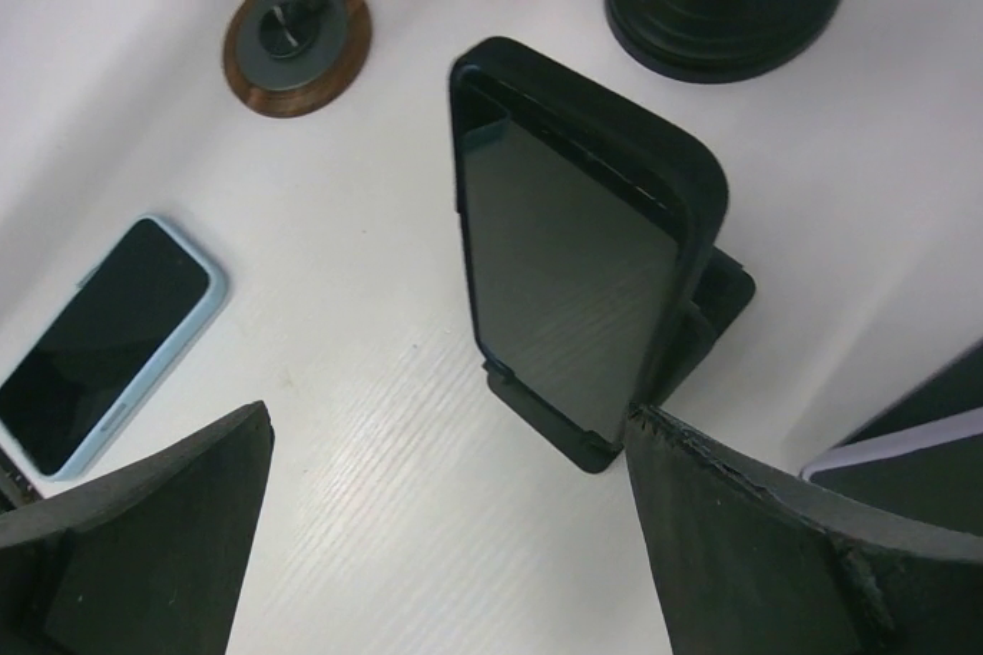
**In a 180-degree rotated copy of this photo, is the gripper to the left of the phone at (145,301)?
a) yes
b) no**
a

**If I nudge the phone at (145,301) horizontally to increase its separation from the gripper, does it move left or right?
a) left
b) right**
a

